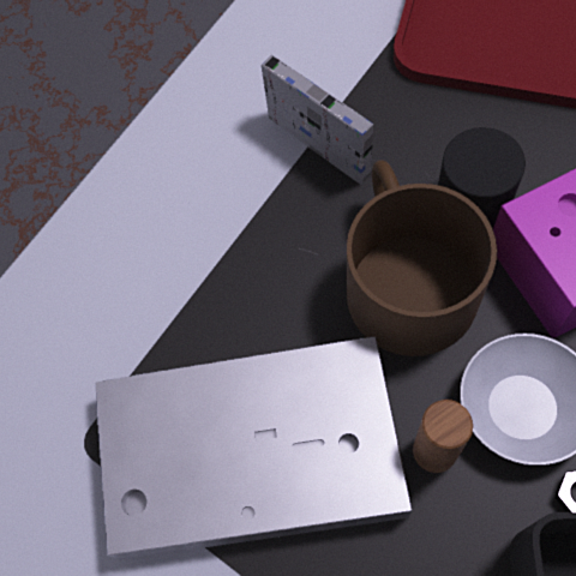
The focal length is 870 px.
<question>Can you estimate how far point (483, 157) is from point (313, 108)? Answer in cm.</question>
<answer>11.9</answer>
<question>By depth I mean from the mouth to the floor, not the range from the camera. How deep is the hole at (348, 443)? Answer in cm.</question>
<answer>1.1</answer>
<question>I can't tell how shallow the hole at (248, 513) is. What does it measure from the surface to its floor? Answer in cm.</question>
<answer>0.3</answer>
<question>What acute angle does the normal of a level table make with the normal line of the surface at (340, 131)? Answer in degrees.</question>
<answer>90</answer>
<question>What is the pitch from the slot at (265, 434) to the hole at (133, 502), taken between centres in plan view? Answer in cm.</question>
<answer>9.4</answer>
